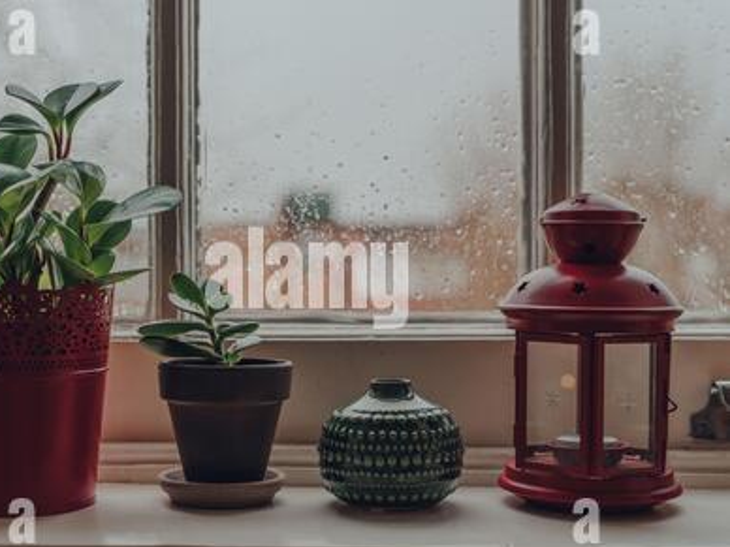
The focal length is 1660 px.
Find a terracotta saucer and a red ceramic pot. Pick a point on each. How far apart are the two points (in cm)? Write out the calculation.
Terracotta saucer: pixel (221, 491), depth ~ 112.1 cm
Red ceramic pot: pixel (21, 393), depth ~ 109.0 cm
Difference across the image ~ 14.6 cm
Depth difference = 112.1 - 109.0 = 3.1 cm
Straight-line distance = sqrt(difference across the image**2 + depth difference**2) = sqrt(14.6**2 + 3.1**2) = 14.9 cm
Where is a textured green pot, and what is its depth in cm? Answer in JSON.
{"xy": [392, 450], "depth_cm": 109.4}
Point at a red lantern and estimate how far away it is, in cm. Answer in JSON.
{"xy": [593, 367], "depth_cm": 108.8}
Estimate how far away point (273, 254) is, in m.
1.26
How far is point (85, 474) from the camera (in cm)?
112.8
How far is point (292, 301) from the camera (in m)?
1.26
